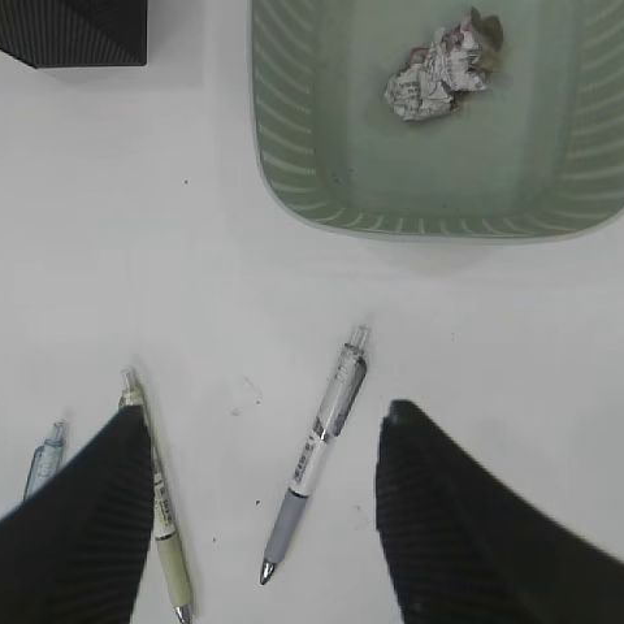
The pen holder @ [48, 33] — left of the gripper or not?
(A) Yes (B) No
A
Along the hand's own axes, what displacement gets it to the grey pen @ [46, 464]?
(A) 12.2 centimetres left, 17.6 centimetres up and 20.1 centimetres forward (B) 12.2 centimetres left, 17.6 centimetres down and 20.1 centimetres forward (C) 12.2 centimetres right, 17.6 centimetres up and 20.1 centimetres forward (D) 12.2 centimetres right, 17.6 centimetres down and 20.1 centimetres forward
B
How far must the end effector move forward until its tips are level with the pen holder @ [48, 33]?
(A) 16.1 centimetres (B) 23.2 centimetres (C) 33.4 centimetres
B
